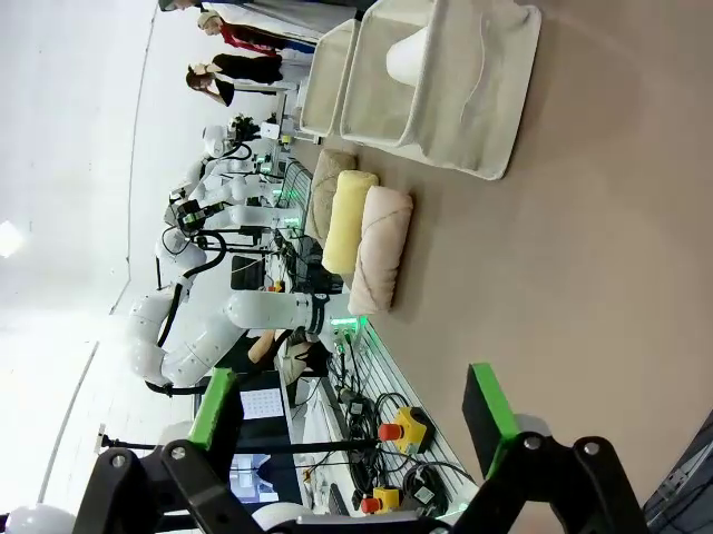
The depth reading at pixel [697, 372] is twenty centimetres.
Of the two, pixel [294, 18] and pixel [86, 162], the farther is pixel [86, 162].
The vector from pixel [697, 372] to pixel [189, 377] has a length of one hundred fifteen centimetres.
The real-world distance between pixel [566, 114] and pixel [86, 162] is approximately four hundred eighty-eight centimetres.
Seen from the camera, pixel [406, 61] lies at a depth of fifty-two centimetres.
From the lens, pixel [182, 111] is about four hundred five centimetres away.
